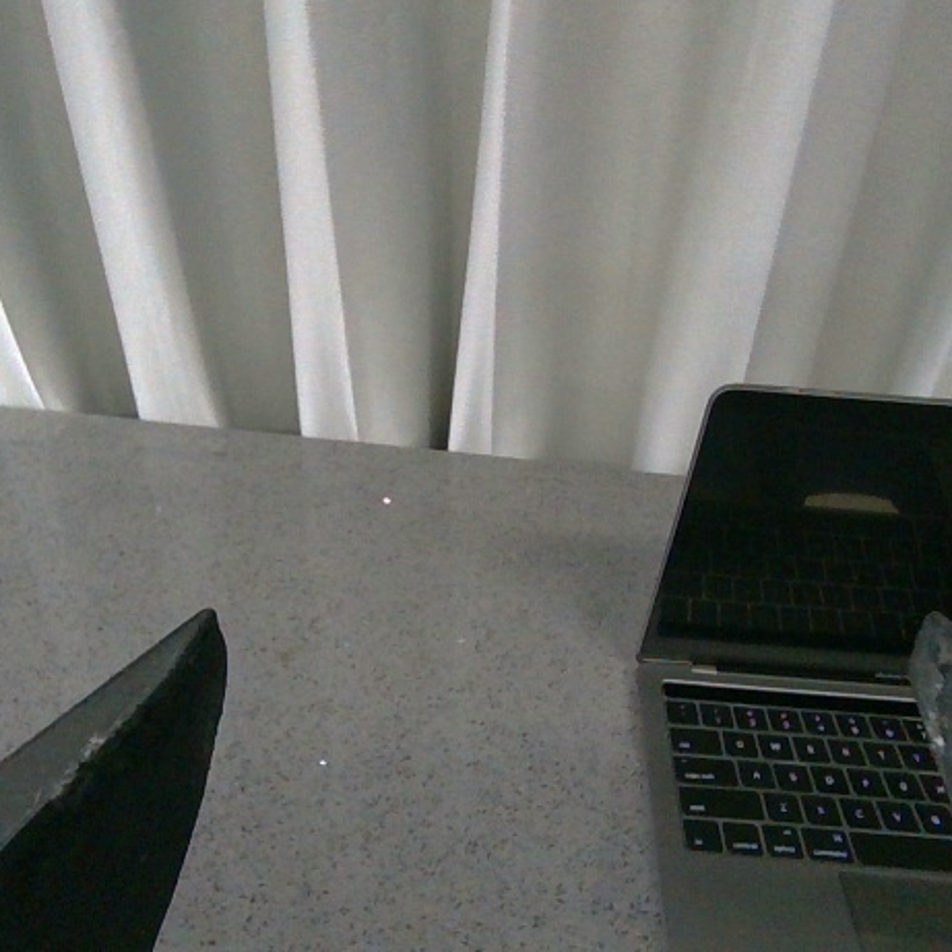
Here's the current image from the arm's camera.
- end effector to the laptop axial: 7.2 in
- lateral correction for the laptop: 5.3 in right
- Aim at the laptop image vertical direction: down
